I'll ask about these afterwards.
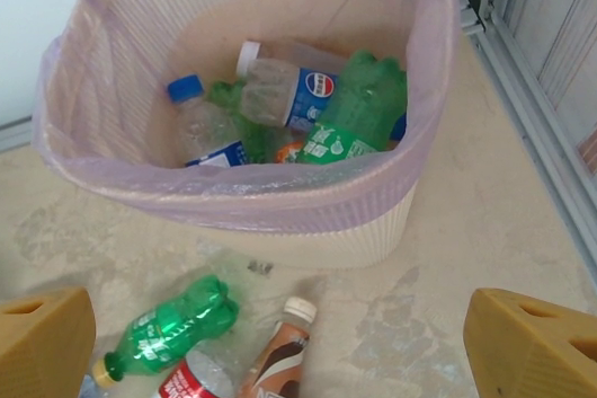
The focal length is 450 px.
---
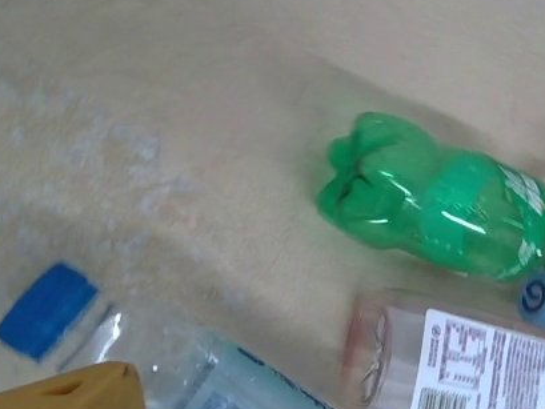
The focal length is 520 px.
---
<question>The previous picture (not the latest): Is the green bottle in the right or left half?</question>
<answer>Left</answer>
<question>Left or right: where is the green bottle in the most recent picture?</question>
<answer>Right</answer>
